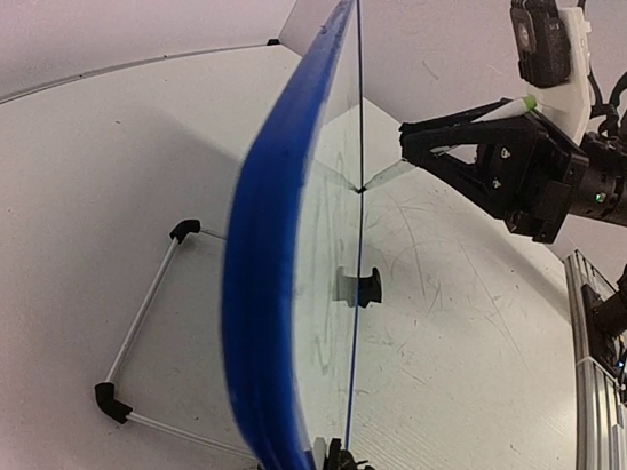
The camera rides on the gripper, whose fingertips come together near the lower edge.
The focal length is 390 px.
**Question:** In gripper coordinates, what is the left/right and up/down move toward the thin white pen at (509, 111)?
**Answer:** right 120 mm / up 85 mm

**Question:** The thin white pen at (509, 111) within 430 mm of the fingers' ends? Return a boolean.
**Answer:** true

